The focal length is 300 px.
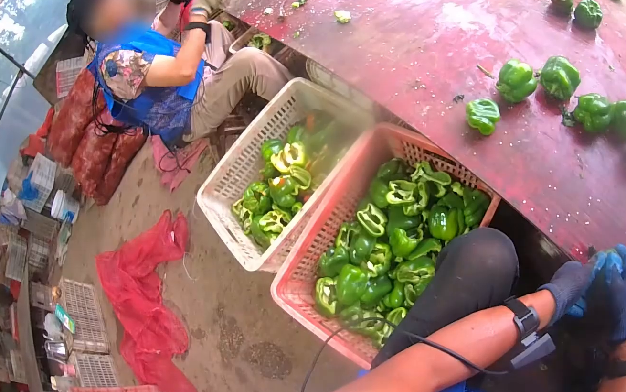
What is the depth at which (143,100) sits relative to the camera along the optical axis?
0.80 meters

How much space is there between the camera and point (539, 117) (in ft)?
1.51

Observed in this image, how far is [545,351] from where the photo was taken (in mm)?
255

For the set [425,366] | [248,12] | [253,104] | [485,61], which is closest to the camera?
[425,366]

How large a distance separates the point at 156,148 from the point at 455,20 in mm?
1746

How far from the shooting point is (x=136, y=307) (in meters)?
1.09

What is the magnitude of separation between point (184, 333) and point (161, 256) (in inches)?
13.92

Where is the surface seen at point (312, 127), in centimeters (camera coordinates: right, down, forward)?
(-0.2, -21.4, 91.1)

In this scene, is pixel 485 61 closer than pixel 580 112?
No

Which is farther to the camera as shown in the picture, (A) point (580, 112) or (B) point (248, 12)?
(B) point (248, 12)

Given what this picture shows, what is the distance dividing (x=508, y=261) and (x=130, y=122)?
1.11 meters

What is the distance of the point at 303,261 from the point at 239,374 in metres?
0.59

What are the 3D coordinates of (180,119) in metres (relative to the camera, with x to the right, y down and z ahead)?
(-0.465, -0.253, 0.917)

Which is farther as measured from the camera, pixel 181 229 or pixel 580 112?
pixel 181 229

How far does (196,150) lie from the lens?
1.42m

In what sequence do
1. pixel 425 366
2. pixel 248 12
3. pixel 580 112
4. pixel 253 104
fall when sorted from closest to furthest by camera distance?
pixel 425 366, pixel 580 112, pixel 248 12, pixel 253 104

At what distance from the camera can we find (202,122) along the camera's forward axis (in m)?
0.96

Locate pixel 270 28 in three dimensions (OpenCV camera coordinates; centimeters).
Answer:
(-17.4, -60.7, 94.8)

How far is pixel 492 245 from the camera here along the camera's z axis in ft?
1.10

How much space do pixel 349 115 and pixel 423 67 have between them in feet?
0.83

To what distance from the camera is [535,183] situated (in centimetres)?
43.1

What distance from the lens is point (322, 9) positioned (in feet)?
2.84

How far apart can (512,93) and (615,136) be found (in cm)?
27.1
